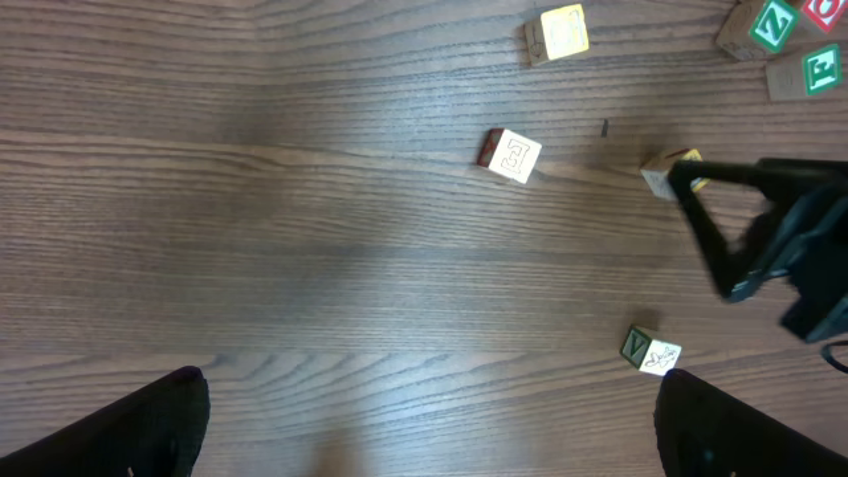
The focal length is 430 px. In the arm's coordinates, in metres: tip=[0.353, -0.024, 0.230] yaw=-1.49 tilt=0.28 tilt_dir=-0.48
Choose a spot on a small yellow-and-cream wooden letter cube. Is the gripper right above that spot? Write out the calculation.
Small yellow-and-cream wooden letter cube: pixel (558, 37)
Spot straight below the gripper: (377, 214)
Offset right in the picture: about 0.120 m
Offset up in the picture: about 0.123 m
Picture right, in the arm's axes = (cos(yaw), sin(yaw)) = (cos(-1.49), sin(-1.49)) = (0.081, -0.997)
Picture up, in the arm's axes = (-sin(yaw), cos(yaw)) = (0.997, 0.081)
Move = offset right * picture right + offset up * picture up = 0.120 * (0.081, -0.997) + 0.123 * (0.997, 0.081) = (0.132, -0.110) m
Goal = tip + move = (0.353, -0.024) + (0.132, -0.110) = (0.485, -0.134) m
Length of the move = sqrt(0.132^2 + (-0.110)^2) = 0.172 m
Lined up (within 0.02 m)? 0.172 >= 0.02, so no
